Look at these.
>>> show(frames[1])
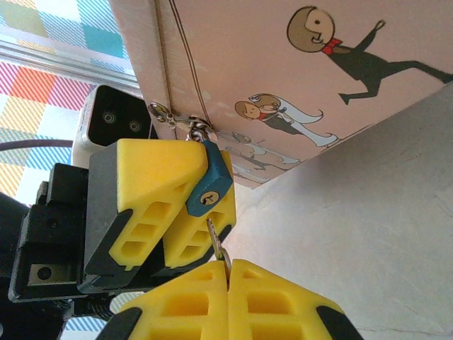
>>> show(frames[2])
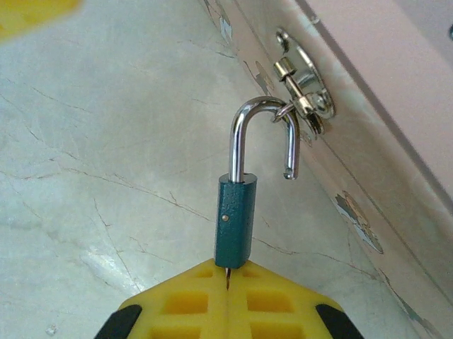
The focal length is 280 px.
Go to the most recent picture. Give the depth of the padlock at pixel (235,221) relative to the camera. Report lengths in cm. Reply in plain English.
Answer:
Maybe 7.6 cm.
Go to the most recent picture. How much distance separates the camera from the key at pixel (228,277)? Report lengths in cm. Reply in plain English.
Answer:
Close to 7.7 cm.
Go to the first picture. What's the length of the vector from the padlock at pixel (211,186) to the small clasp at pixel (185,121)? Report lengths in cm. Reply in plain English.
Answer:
Close to 4.1 cm.
